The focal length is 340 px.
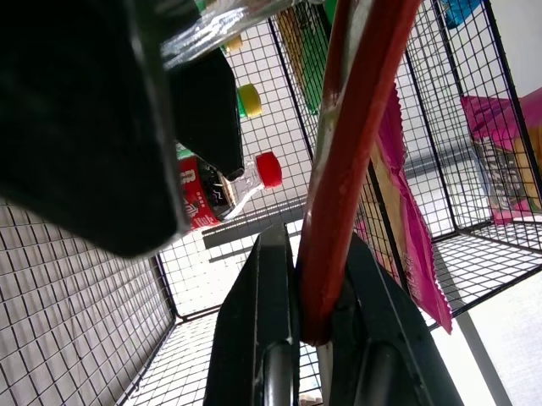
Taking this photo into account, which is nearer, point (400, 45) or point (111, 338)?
point (400, 45)

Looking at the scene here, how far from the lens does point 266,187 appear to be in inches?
10.73

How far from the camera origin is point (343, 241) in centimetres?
6.1

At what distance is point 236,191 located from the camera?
0.884 feet

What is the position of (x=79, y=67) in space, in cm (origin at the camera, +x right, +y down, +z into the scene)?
(-2.3, -1.6, 4.1)

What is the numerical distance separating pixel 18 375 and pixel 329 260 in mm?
182

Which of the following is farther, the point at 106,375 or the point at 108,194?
the point at 106,375

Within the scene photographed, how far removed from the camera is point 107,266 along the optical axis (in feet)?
0.891

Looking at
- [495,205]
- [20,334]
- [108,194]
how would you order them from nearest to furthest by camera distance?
[108,194] < [20,334] < [495,205]

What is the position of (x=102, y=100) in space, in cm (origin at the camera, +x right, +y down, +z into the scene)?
(-2.1, -1.3, 4.3)

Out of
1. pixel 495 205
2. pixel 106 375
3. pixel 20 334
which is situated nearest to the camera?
pixel 20 334

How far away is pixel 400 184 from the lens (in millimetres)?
180

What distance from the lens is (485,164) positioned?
0.350 m

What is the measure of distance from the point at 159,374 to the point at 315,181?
0.295 metres

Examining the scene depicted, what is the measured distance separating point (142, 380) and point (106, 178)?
0.278 m

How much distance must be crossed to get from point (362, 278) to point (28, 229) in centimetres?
20.7

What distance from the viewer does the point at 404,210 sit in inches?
7.27

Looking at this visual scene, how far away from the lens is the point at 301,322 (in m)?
0.067

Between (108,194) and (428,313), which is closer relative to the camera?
(108,194)

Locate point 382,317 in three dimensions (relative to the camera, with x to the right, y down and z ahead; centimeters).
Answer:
(2.1, 2.2, 6.0)

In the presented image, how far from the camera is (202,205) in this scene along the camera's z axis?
25.2cm

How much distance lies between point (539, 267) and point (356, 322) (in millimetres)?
291

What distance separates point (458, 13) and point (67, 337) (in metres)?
0.453
